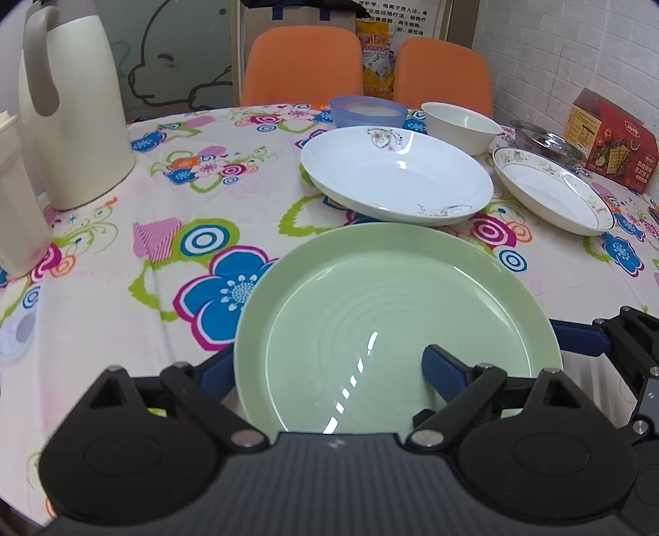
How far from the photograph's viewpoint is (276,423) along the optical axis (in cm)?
12.3

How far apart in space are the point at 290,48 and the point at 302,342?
90.6 cm

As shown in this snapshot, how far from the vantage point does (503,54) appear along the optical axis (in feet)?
2.848

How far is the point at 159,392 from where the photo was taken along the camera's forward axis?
0.266 ft

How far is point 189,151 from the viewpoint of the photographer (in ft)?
1.076

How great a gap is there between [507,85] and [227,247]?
125.2cm

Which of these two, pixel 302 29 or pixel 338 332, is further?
pixel 302 29

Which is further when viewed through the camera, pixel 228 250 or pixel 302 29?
pixel 302 29

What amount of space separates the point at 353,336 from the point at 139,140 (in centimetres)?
44.1

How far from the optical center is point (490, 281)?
7.06 inches

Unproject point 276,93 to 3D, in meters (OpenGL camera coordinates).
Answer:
(-0.188, 0.529, -0.778)

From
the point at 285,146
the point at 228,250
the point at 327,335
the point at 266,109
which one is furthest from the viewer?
the point at 266,109

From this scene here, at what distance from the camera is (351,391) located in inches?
5.50

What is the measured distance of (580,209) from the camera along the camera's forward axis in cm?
30.0

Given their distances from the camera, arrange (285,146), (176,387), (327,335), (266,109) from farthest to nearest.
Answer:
(266,109), (285,146), (327,335), (176,387)

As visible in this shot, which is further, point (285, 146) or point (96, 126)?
point (285, 146)

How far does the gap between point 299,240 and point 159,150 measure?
0.278m

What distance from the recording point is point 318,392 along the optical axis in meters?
0.138

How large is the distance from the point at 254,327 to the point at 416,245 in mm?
113

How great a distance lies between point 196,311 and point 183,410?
0.111 metres

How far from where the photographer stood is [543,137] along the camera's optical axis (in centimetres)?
40.7

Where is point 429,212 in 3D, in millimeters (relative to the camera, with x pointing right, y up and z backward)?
(75, 53, -250)

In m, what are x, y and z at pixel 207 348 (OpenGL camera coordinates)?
(-0.074, -0.041, -0.156)
